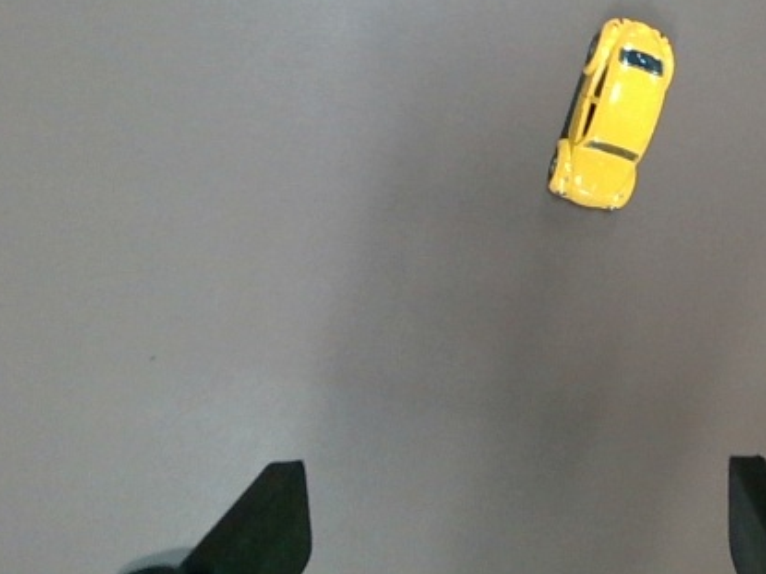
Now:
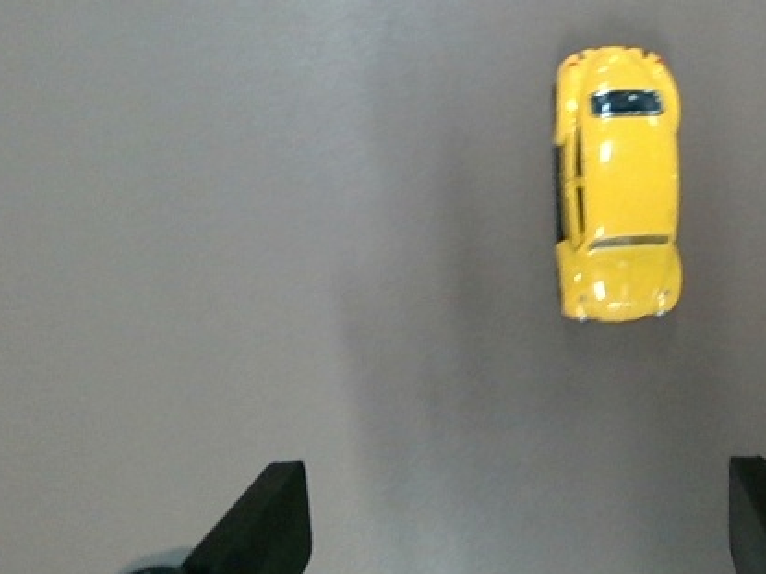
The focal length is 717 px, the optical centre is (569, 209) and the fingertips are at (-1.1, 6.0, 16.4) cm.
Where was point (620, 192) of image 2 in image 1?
[618, 116]
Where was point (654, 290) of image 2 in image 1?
[613, 190]
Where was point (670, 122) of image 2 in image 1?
[664, 84]
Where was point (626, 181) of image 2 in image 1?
[624, 111]
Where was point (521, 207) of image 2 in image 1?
[544, 106]
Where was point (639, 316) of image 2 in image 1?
[597, 206]
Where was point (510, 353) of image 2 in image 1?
[502, 201]
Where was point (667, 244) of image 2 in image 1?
[633, 162]
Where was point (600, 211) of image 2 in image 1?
[601, 124]
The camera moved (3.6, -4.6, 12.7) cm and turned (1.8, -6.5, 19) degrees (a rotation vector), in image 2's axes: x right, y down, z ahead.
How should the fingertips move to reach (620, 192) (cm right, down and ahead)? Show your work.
In image 1: (618, 116)
Lens distortion: small
With the camera's turn undone = (618, 116) rotated by (-1.8, 6.5, -19) degrees = (669, 113)
Shift in y = 113 - 192 = -79 px
Pixels from centre = 113 - 209 = -96 px
Depth = (focal length * move down - pixels from centre * move ahead) / shift = (717 * (-4.6) - (-96) * 12.7) / (-79) = (-3298.2 - (-1219.2)) / (-79) = -2079 / (-79) = 26.3 cm
Right of the camera = (x - centre x) * depth / focal length = (620 - 569) * 26.3 / 717 = 1.9 cm
Down from the camera = (y - centre y) * depth / focal length = (192 - 209) * 26.3 / 717 = -0.6 cm
From the fingertips = (right, down, depth) - fingertips = (1.9, -0.6, 26.3) - (-1.1, 6.0, 16.4) = (3.0, -6.6, 9.9) cm
Would closing now pinch that exact spot? no
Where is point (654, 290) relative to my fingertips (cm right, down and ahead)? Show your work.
In image 1: (613, 190)
Lens distortion: small
With the camera's turn undone = (613, 190) rotated by (-1.8, 6.5, -19) degrees = (689, 185)
Shift in y = 185 - 290 = -105 px
Pixels from centre = 185 - 209 = -24 px
Depth = (focal length * move down - pixels from centre * move ahead) / shift = (717 * (-4.6) - (-24) * 12.7) / (-105) = (-3298.2 - (-304.8)) / (-105) = -2993.4 / (-105) = 28.5 cm
Right of the camera = (x - centre x) * depth / focal length = (654 - 569) * 28.5 / 717 = 3.4 cm
Down from the camera = (y - centre y) * depth / focal length = (290 - 209) * 28.5 / 717 = 3.2 cm
From the fingertips = (right, down, depth) - fingertips = (3.4, 3.2, 28.5) - (-1.1, 6.0, 16.4) = (4.5, -2.8, 12.1) cm
Would closing now pinch that exact spot? no
